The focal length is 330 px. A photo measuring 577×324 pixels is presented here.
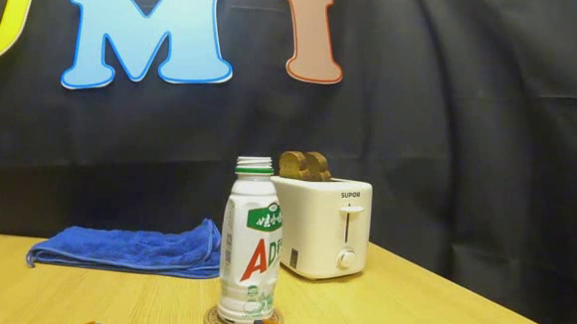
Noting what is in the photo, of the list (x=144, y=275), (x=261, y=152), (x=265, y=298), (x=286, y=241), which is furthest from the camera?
(x=261, y=152)

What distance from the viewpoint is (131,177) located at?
1.853 ft

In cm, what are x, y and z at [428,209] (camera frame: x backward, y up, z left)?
(-76.3, -12.2, -37.3)

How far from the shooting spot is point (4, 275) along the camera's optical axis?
0.299 metres

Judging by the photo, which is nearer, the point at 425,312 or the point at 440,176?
the point at 425,312

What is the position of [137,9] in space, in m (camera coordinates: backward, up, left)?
(-0.561, 0.390, 0.289)

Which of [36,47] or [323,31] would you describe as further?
[323,31]

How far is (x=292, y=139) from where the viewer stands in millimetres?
679

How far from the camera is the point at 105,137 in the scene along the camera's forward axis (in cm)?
54.2

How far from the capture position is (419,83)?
2.523 feet

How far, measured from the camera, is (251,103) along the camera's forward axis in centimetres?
64.3

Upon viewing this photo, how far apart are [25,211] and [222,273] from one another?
1.683 feet

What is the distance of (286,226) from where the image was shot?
20.37 inches

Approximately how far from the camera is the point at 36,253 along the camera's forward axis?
376 mm

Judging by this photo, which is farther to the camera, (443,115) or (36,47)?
(443,115)

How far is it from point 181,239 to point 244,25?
0.527m

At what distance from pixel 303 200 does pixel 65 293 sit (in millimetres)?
374

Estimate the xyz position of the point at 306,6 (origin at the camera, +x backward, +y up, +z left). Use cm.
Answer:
(-69.8, 42.6, -7.8)

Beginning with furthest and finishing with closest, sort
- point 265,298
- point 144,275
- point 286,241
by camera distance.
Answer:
point 286,241
point 144,275
point 265,298

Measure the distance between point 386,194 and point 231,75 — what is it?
18.32 inches

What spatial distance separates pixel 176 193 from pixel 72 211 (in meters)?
0.230

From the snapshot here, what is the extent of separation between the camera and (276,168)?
0.664 m

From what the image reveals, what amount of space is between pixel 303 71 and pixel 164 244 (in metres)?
0.504
